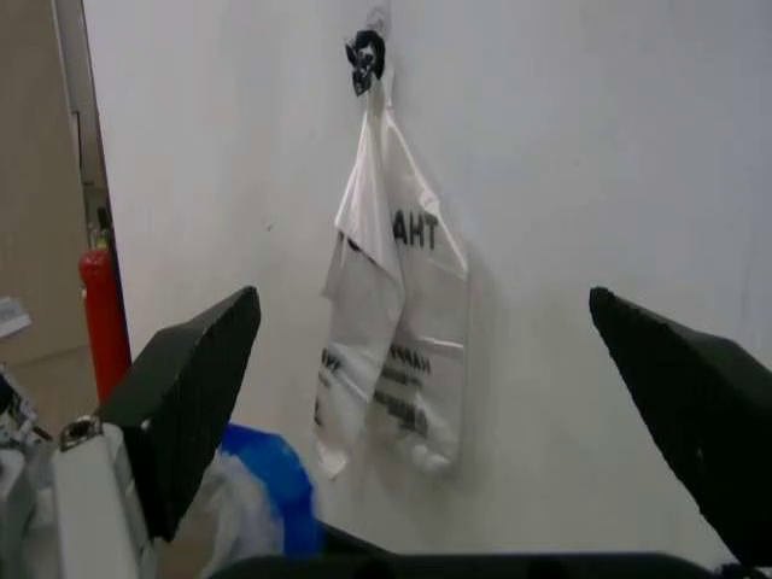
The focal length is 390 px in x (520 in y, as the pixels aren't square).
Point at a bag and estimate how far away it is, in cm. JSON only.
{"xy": [398, 276], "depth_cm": 52.0}
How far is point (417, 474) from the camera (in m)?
0.57
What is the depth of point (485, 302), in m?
0.49
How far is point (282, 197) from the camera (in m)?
0.65
